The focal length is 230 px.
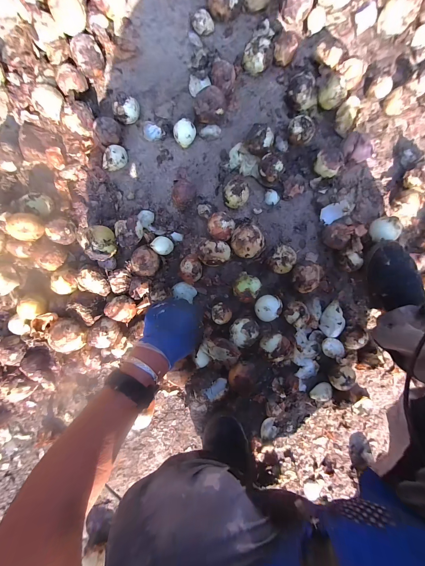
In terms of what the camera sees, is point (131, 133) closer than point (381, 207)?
Yes

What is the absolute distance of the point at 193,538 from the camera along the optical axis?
0.641 feet

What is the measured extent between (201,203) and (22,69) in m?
0.448

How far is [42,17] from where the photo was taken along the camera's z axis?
0.431 m

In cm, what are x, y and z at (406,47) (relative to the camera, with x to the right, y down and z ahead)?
(46.7, -56.7, 54.3)

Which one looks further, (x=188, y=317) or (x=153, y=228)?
(x=153, y=228)

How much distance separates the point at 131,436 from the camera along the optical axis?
506mm

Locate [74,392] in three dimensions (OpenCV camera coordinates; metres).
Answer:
(-0.305, 0.242, 0.500)

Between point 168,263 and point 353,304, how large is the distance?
45.4cm

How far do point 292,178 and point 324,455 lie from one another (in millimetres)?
671

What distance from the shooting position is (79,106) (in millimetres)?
439

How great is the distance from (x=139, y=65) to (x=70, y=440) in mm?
702

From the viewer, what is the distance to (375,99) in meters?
0.528

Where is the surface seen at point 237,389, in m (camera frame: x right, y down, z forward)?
(0.053, 0.233, 0.492)

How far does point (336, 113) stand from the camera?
1.723 feet

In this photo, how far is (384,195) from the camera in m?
0.540

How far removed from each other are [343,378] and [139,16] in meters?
0.916

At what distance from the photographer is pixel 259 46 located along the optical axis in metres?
0.474

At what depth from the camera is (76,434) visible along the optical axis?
26.1cm

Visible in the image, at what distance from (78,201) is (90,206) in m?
0.025

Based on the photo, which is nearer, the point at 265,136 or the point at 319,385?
the point at 265,136
